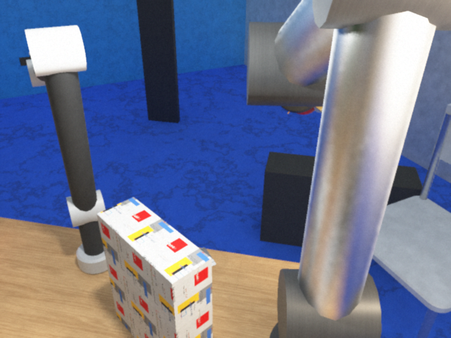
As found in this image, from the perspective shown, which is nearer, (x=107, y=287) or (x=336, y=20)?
(x=336, y=20)

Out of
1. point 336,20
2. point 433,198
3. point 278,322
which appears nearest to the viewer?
point 336,20

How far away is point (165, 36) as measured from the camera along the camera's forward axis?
2883 millimetres

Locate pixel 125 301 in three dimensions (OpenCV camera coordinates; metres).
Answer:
(-0.151, 0.199, 0.607)

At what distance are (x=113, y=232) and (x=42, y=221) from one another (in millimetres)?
1842

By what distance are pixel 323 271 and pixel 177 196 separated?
1950mm

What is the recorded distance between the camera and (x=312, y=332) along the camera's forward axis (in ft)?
1.621

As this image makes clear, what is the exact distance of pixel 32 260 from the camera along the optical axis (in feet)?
2.574

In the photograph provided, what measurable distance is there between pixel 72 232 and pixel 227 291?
0.363 m

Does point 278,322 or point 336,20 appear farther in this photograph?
point 278,322

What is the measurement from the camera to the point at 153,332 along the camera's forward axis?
0.560 m

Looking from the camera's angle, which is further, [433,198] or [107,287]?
[433,198]

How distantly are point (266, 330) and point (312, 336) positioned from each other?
172 mm

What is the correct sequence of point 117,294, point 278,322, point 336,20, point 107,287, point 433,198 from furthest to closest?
point 433,198
point 107,287
point 117,294
point 278,322
point 336,20

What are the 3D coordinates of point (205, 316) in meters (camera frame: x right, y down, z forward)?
(-0.026, 0.194, 0.530)

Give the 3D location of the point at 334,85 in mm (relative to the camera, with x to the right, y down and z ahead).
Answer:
(98, -75, 363)

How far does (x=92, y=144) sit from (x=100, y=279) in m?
2.316

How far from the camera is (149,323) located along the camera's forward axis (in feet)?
1.835

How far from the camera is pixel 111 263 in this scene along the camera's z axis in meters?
0.588

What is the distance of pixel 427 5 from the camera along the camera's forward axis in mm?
297

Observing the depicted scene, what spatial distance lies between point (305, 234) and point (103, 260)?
0.426 m

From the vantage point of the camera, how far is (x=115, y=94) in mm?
3764

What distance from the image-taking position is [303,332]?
19.48 inches
